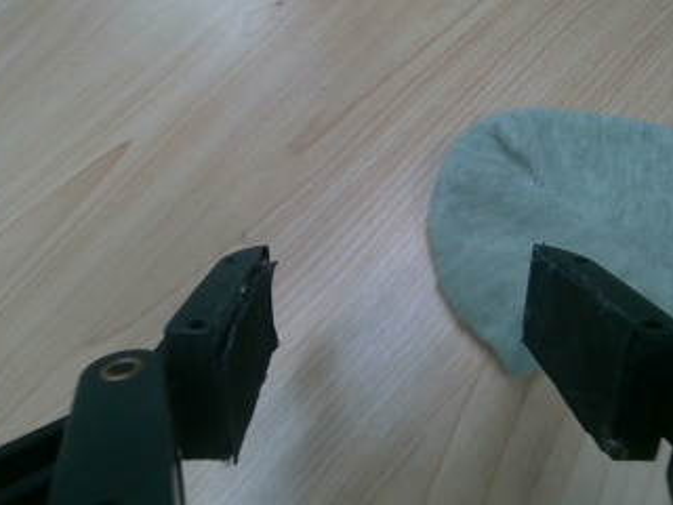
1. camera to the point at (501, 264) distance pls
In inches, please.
5.4
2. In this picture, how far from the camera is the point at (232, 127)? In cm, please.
17.0
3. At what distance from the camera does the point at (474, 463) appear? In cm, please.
11.8
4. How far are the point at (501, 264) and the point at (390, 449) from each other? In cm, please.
6.3
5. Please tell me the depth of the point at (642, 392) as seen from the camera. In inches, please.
2.7
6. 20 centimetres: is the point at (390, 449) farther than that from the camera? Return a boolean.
False
